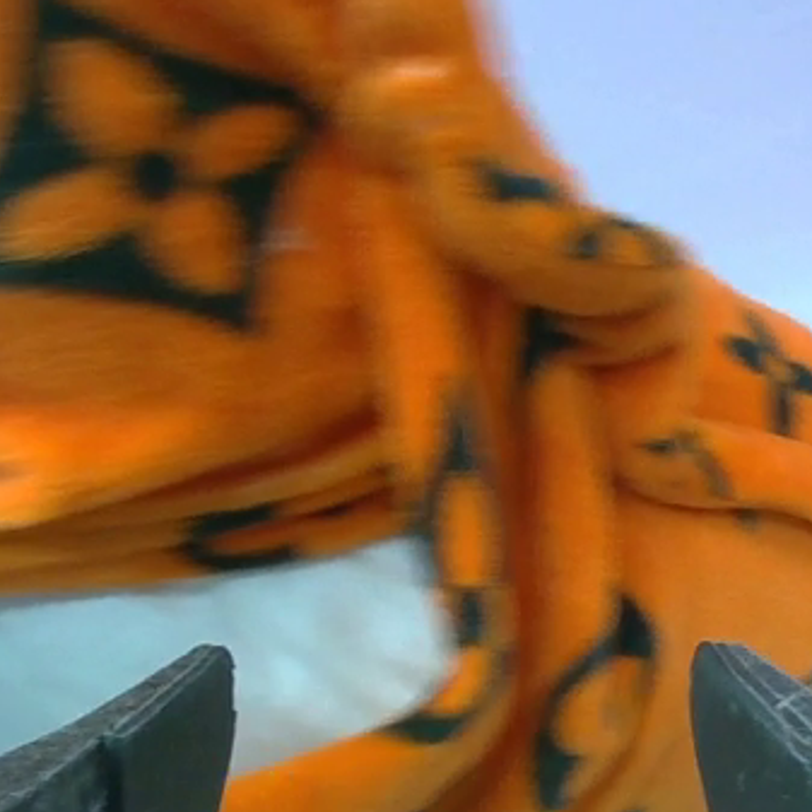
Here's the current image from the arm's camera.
Q1. How far left or right of the fingertips is the pillowcase seen at (526, 637)?
A1. 1.3 centimetres right

